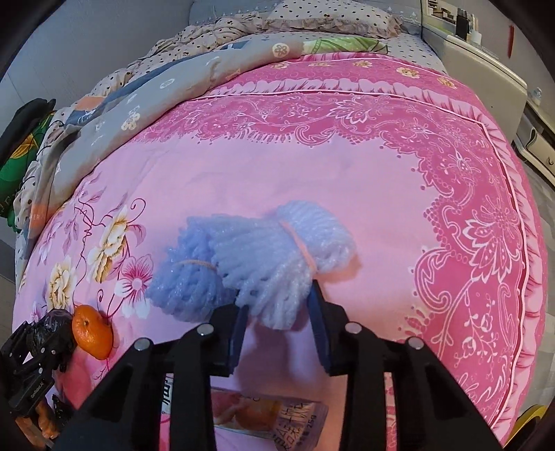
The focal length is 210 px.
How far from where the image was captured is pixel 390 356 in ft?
0.217

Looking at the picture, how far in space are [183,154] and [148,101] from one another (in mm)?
289

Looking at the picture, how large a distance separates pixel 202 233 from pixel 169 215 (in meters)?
0.096

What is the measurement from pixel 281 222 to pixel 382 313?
0.273ft

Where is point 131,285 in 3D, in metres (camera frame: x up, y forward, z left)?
(-0.047, 0.165, 0.139)

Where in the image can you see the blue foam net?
[250,257]

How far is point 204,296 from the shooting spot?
4.29 inches

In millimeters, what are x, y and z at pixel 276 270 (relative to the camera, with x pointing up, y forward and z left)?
(-17, 107, 0)

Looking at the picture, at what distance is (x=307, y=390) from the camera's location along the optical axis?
101 millimetres

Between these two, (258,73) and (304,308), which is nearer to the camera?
(304,308)

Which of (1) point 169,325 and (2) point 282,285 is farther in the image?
(1) point 169,325

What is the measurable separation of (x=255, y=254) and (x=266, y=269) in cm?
1.1

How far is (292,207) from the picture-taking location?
0.458ft

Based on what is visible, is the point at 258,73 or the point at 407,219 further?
the point at 258,73

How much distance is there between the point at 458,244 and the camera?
114 mm

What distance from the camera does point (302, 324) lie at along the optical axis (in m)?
0.122

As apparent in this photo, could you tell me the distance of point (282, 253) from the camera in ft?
0.369

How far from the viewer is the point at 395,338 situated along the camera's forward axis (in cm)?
10.2
